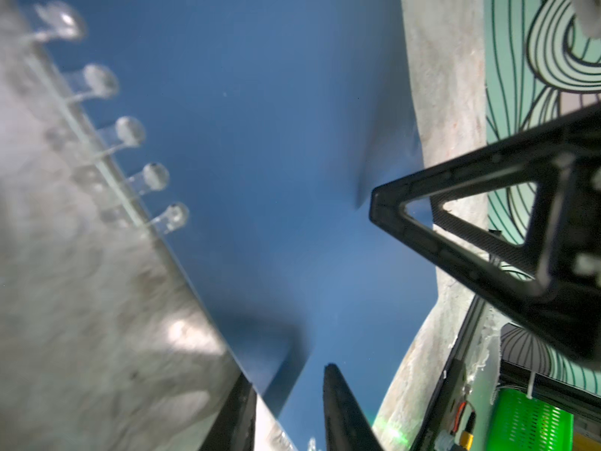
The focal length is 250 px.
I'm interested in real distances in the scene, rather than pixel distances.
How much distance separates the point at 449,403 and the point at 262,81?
1.017 ft

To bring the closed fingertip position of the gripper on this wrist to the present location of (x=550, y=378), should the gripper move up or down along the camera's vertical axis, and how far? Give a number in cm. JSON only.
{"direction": "down", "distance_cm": 19.5}

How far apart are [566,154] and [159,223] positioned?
0.12 m

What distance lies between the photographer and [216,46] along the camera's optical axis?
0.222 ft

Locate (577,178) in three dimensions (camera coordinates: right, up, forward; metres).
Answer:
(0.083, 0.013, 0.080)

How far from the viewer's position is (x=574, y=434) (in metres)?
0.42

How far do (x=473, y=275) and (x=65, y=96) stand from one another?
0.14m

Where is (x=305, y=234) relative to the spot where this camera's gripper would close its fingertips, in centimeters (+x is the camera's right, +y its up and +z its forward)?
(0.6, 4.8, 0.7)

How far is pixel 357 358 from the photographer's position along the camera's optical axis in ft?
0.45

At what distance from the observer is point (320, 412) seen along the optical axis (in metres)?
0.12

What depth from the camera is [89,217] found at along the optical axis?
0.06 metres

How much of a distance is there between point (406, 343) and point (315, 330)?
0.11 metres

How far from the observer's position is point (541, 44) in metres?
0.28

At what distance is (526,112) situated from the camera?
1.050 ft

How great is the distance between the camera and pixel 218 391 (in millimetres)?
87

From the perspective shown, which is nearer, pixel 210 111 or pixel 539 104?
pixel 210 111

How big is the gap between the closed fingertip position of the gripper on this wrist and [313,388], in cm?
2.9

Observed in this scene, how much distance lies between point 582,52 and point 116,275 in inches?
17.04

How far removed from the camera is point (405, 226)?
0.385 ft

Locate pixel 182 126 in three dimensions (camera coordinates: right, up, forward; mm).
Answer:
(-31, 25, 66)

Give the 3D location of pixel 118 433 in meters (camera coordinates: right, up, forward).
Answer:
(-0.050, -0.053, 0.067)

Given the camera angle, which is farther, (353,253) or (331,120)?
(353,253)

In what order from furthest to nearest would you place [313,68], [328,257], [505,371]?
[505,371] → [328,257] → [313,68]

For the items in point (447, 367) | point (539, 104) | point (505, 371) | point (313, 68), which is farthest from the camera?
point (505, 371)

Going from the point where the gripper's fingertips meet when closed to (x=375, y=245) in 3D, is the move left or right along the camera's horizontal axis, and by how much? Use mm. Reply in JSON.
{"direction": "right", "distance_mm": 44}

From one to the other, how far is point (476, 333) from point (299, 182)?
33.8 centimetres

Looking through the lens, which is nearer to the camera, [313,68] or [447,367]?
[313,68]
